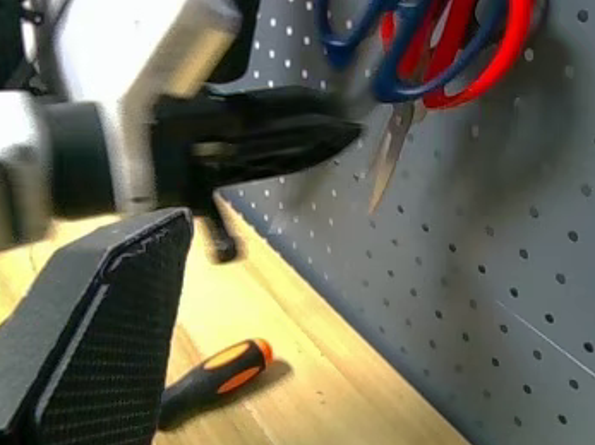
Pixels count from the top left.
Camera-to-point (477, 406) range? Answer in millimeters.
Somewhere near 424 mm.
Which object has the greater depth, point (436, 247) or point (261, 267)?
I'd go with point (261, 267).
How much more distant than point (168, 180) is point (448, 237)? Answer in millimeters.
114 mm farther.
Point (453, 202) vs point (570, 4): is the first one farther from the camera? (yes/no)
Yes.
